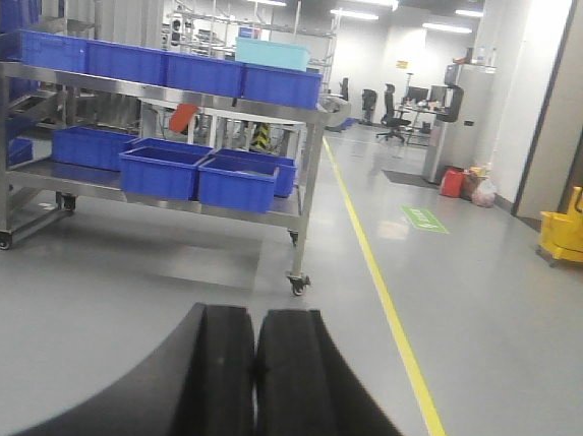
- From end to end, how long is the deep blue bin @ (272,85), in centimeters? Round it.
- 32 cm
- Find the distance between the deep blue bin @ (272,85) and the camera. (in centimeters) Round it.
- 217 cm
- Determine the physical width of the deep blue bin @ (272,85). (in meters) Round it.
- 0.14 m
